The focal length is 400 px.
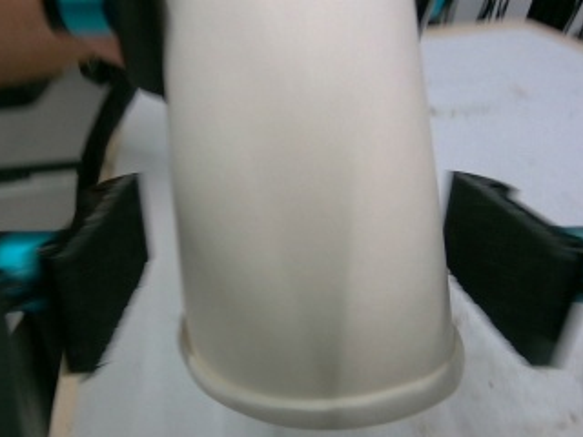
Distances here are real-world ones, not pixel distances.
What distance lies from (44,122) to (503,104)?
2022 millimetres

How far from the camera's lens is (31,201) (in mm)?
1355

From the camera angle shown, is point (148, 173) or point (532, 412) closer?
point (532, 412)

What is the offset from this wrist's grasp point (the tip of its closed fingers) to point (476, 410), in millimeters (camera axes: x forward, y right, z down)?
(57, 76, 74)

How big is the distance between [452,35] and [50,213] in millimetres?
1320

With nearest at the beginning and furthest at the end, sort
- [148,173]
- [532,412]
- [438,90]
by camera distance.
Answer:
[532,412]
[148,173]
[438,90]

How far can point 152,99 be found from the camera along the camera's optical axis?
1.298ft

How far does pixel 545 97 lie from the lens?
0.39 m

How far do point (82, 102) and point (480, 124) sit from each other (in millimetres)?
2110

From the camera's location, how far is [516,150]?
31.9cm

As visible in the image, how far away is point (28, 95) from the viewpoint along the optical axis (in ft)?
1.08

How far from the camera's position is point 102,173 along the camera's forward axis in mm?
299

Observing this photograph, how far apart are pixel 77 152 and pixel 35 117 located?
0.49m

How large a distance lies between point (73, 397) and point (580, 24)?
5.007ft

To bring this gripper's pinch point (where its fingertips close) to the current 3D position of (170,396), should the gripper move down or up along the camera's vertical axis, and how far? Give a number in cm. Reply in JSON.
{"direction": "down", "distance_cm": 7.2}

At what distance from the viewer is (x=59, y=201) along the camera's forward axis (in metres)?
1.36

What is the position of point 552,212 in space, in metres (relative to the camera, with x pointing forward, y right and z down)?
(0.265, 0.166, -0.004)

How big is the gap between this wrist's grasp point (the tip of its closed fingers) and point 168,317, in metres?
0.12

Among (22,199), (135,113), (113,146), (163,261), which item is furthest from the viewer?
(22,199)

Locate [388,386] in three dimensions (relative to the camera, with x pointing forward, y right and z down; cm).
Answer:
(9.4, 2.3, 3.9)

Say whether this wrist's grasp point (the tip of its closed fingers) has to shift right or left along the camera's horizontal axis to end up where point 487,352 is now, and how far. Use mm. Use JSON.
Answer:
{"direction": "right", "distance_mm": 90}

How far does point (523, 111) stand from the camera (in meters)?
0.37

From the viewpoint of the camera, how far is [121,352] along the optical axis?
0.19 m

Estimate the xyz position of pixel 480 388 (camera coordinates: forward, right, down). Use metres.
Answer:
(0.177, 0.081, 0.074)

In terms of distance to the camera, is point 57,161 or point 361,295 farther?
point 57,161
